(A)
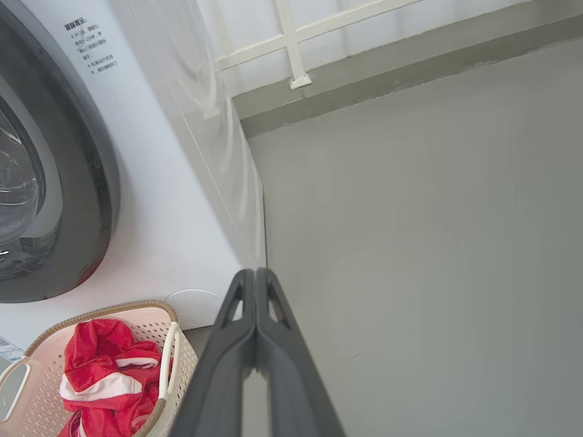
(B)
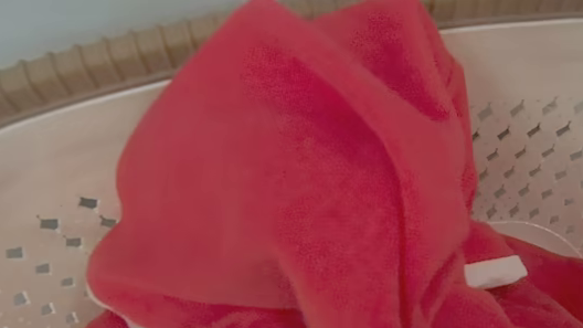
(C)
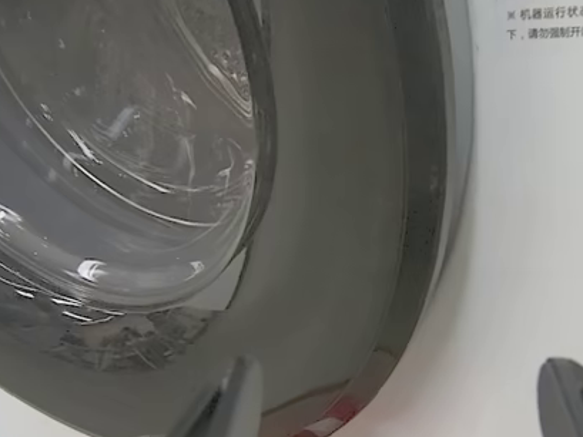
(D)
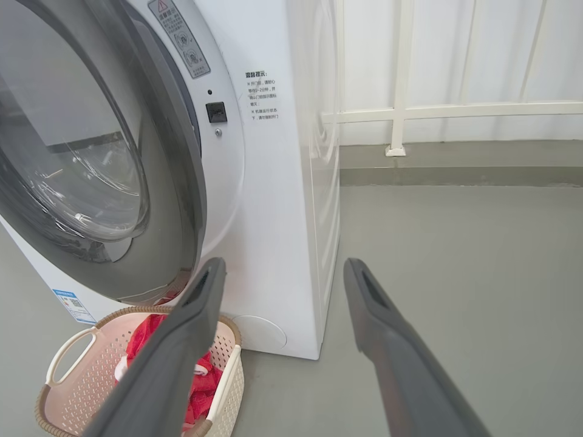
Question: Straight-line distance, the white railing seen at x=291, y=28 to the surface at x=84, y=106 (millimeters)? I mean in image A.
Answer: Approximately 987 mm.

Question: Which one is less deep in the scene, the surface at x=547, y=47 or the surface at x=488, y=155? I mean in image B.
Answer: The surface at x=547, y=47.

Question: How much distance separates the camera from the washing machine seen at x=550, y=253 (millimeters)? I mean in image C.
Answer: Approximately 278 mm.

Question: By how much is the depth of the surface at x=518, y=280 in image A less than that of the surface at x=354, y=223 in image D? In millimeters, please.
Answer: 417 mm.

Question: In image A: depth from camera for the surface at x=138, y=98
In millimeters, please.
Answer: Approximately 330 mm.

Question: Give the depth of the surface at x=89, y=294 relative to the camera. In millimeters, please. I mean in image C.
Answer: Approximately 462 mm.

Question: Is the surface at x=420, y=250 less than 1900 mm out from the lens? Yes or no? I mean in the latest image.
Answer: Yes.

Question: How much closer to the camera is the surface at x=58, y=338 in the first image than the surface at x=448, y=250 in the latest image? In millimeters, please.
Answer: 295 mm.

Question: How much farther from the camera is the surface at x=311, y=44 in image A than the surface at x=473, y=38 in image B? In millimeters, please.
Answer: 1108 mm.

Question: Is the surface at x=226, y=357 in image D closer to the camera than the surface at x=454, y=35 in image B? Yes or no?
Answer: No.

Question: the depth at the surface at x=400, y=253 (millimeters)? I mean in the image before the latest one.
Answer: Approximately 275 mm.

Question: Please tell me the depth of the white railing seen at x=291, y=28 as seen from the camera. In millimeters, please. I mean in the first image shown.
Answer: Approximately 1135 mm.

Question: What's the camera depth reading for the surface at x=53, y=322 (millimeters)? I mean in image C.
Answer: Approximately 467 mm.

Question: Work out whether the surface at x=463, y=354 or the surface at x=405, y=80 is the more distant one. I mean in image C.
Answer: The surface at x=463, y=354.

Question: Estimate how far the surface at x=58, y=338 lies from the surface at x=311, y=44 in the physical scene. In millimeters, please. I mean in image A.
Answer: Approximately 1230 mm.

